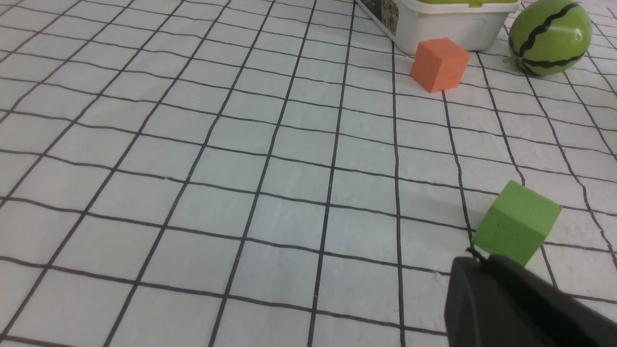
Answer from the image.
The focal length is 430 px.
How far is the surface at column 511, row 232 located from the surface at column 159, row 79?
~30 cm.

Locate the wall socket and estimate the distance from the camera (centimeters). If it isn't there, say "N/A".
N/A

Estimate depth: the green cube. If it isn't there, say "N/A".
~26 cm.

